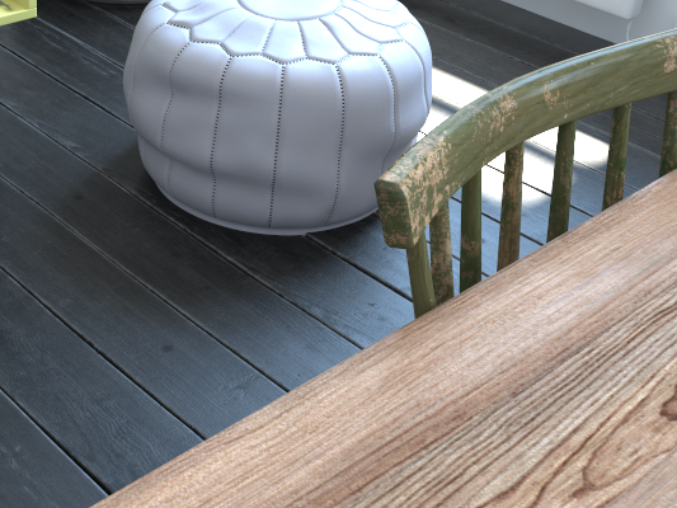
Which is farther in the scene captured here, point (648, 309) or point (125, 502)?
point (648, 309)

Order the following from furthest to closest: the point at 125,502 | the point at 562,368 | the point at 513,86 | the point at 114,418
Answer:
1. the point at 114,418
2. the point at 513,86
3. the point at 562,368
4. the point at 125,502

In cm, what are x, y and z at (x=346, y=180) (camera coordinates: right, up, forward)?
(1, 14, 208)

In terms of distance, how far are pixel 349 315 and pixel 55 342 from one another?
512 mm

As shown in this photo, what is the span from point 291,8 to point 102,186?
1.73ft

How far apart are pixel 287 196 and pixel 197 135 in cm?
20

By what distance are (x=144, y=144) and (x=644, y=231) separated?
146 cm

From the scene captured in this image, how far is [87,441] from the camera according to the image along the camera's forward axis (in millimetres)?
1642

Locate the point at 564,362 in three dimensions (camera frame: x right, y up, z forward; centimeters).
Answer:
(15, -7, 76)

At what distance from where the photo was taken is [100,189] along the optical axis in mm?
2232

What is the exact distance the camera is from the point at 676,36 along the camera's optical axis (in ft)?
3.25

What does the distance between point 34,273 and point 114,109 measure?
0.66 metres

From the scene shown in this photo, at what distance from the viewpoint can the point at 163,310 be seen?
75.9 inches

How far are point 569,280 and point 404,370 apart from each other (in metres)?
0.17

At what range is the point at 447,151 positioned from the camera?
790mm

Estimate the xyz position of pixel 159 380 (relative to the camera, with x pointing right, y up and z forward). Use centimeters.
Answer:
(-29, -20, 177)

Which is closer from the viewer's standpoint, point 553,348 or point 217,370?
point 553,348

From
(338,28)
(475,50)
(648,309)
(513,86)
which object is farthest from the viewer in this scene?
(475,50)

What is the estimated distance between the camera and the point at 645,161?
8.44 ft

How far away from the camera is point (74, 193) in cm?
221

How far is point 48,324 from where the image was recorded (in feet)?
6.10

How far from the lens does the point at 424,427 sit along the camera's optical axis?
2.26 ft

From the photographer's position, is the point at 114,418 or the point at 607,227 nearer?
the point at 607,227
